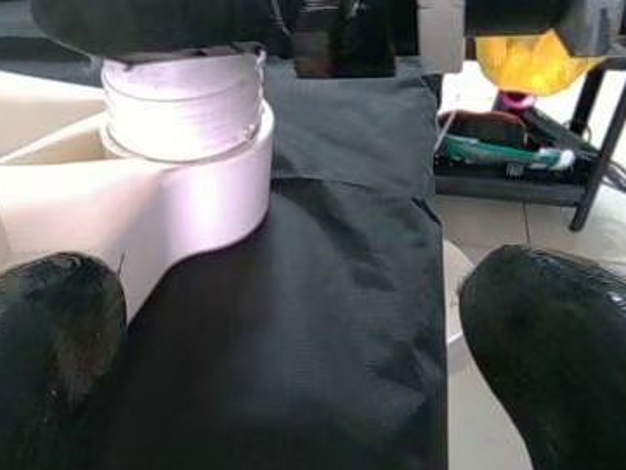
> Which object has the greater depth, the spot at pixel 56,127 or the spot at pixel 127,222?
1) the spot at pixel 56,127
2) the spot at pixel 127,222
1
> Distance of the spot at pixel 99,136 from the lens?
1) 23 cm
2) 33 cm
1
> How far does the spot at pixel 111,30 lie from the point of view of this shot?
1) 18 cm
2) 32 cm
1
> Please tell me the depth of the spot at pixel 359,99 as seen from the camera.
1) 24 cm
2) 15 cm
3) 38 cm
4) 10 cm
3
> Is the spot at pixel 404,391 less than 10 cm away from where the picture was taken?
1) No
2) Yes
1
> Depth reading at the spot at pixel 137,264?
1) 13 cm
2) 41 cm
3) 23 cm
3
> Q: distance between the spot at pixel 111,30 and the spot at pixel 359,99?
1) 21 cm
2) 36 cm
1
